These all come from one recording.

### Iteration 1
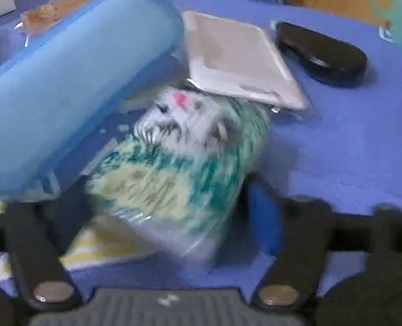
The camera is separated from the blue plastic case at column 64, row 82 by 16.1 cm.
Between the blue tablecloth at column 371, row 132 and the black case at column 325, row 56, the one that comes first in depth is the blue tablecloth.
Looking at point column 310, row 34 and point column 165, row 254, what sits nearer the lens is point column 165, row 254.

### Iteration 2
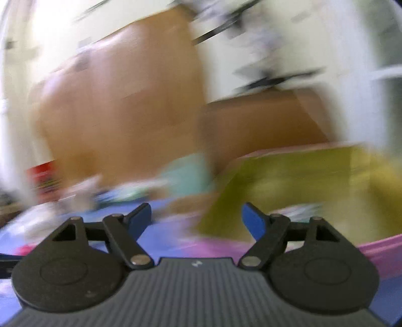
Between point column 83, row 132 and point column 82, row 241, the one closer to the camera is point column 82, row 241.
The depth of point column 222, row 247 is 15.8 cm.
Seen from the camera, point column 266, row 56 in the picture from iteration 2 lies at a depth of 37.6 cm.
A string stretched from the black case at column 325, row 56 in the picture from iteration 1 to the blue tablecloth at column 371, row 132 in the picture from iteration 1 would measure 6.5 cm.
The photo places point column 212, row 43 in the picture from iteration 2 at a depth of 42.0 cm.
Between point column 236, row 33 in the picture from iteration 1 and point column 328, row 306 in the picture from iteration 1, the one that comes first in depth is point column 328, row 306 in the picture from iteration 1.
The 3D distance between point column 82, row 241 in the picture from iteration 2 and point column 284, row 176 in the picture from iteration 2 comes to 42.1 cm.
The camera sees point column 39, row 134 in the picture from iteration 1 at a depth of 15.2 cm.
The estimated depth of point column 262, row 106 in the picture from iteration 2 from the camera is 41.2 cm.
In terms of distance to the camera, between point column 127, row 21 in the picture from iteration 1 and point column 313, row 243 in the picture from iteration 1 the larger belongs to point column 127, row 21 in the picture from iteration 1.
